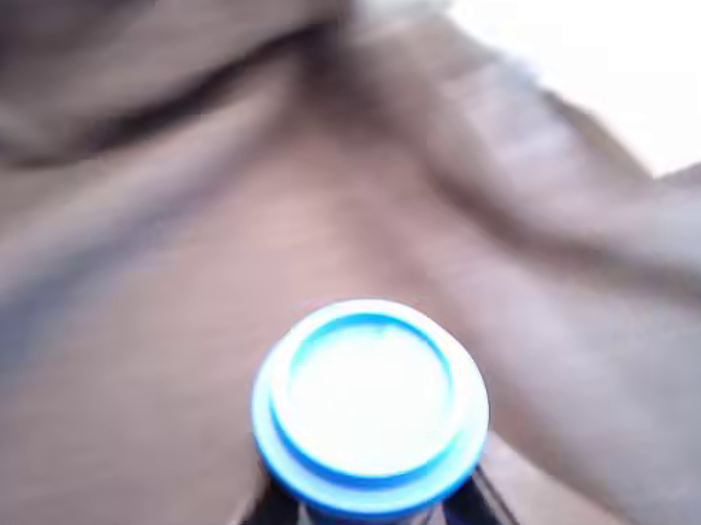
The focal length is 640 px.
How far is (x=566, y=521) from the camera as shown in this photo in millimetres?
83

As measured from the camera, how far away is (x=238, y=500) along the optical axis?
0.091m

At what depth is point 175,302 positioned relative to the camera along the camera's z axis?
0.190 m

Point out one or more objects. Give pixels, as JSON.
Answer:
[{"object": "blue coffee capsule", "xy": [372, 409]}]

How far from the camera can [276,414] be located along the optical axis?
8.7cm

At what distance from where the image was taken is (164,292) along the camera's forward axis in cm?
19.2

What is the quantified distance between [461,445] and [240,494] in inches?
1.27

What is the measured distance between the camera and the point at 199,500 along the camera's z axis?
0.296 feet

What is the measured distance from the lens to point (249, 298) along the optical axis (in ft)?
0.640

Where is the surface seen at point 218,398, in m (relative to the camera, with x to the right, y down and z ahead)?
(-0.035, 0.036, 0.167)

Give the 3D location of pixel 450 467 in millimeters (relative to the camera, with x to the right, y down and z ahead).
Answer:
(13, 28, 87)

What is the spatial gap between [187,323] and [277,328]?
0.026 metres

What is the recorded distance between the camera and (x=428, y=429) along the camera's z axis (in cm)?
8.8

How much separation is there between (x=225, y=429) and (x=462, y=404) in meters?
0.087
